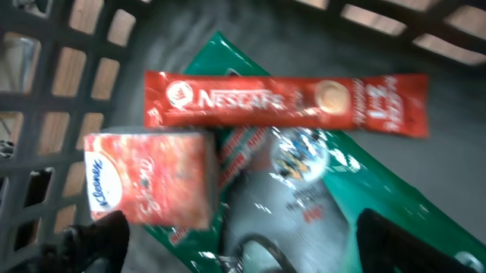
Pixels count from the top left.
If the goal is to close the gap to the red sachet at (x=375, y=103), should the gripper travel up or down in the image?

up

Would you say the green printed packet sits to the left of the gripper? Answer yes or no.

no

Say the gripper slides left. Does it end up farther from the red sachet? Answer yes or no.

yes

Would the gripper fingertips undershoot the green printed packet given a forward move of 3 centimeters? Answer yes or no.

yes

